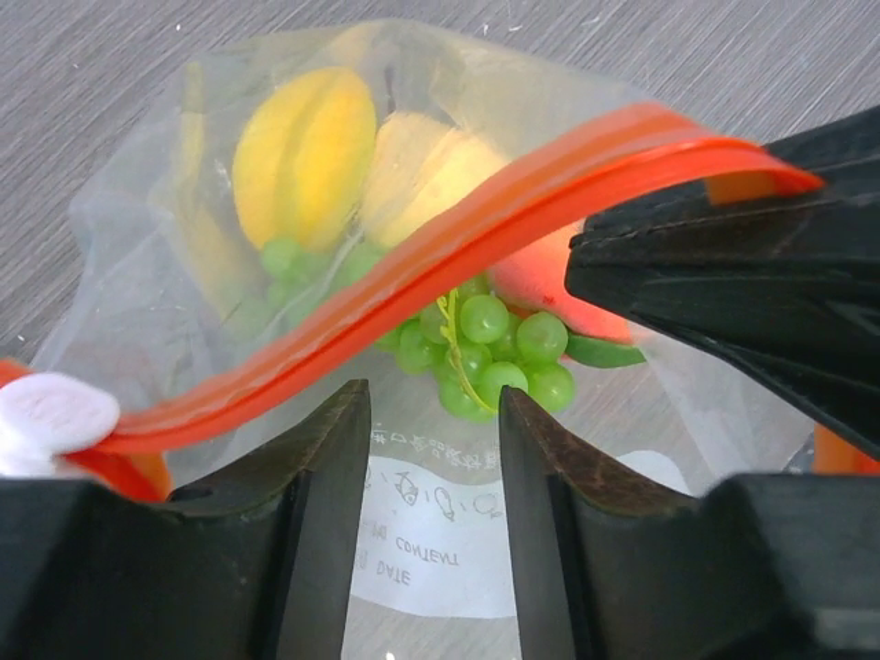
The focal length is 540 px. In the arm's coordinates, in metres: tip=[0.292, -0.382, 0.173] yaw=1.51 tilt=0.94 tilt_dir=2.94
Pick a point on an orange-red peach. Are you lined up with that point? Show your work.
Orange-red peach: at (550, 282)
Where the gripper would land if it went straight down: (382, 375)
Offset right in the image ≈ 0.044 m
Offset up in the image ≈ 0.036 m
Image right, in the arm's axes = (cos(yaw), sin(yaw)) = (cos(1.51), sin(1.51)) = (0.061, 0.998)
Image up, in the arm's axes = (-sin(yaw), cos(yaw)) = (-0.998, 0.061)
Move = offset right * image right + offset up * image up = 0.044 * (0.061, 0.998) + 0.036 * (-0.998, 0.061) = (-0.033, 0.046) m
New position = tip + move = (0.292, -0.382) + (-0.033, 0.046) = (0.259, -0.336) m
Length of the move = sqrt((-0.033)^2 + 0.046^2) = 0.057 m
Lined up (within 0.02 m)? 0.057 >= 0.02, so no
